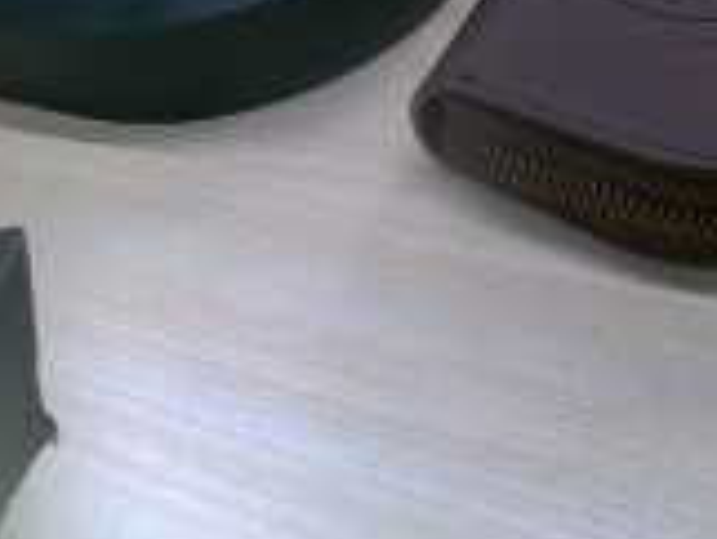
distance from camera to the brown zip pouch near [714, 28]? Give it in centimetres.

17.8 cm.

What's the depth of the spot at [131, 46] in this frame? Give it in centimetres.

20.8 cm.

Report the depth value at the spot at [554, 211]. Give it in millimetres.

188 mm.

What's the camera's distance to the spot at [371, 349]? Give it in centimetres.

18.2 cm.

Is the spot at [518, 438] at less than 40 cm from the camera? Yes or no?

Yes.

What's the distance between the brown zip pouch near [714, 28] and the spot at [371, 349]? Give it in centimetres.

8.6 cm.

